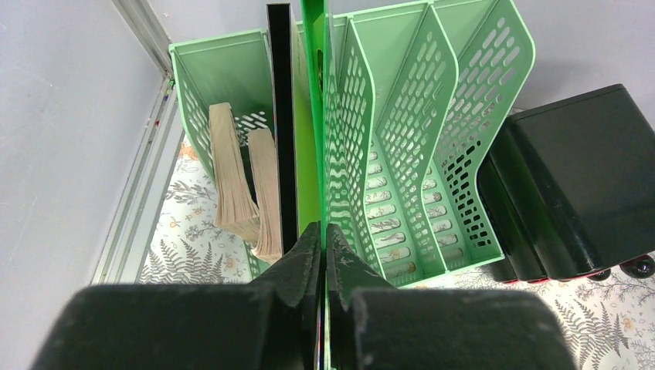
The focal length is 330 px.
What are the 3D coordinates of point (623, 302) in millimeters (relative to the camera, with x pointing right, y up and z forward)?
(457, -177, 510)

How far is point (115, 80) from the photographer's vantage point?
0.497 meters

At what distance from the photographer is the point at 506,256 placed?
0.447m

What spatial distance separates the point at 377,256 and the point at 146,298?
1.334ft

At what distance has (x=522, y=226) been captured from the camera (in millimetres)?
400

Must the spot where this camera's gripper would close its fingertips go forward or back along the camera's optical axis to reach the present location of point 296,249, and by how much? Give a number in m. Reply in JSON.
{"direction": "back", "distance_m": 0.042}

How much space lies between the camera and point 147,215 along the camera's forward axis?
523 mm

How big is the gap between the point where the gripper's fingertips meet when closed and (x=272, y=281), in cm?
6.9

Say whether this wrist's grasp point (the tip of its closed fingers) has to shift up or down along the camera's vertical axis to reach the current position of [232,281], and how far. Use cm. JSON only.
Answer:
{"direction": "down", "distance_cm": 12.0}

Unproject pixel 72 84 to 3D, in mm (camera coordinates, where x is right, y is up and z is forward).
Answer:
(-329, 134, 420)

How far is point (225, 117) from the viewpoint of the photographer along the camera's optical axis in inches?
13.77

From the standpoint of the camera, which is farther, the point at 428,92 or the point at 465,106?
the point at 465,106

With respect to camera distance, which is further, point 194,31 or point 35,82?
point 194,31

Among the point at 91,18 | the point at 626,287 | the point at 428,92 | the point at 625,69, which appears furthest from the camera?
the point at 626,287

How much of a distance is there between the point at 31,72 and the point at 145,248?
26.5 cm

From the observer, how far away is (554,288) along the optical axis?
1.677 feet

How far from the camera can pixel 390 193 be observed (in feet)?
1.771

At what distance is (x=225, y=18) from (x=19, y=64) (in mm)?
264

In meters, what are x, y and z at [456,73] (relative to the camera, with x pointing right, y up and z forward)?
(0.116, 0.105, 0.301)

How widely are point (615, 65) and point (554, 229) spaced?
30.1 cm

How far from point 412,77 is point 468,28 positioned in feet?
0.252

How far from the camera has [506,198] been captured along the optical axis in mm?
414

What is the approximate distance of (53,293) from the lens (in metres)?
0.448

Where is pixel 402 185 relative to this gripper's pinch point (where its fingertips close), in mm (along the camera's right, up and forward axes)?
(113, 23, 350)

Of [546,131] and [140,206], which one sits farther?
[140,206]

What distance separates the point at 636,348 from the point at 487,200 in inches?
13.11

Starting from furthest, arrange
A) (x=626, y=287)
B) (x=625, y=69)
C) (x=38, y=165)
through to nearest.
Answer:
(x=626, y=287) > (x=625, y=69) > (x=38, y=165)
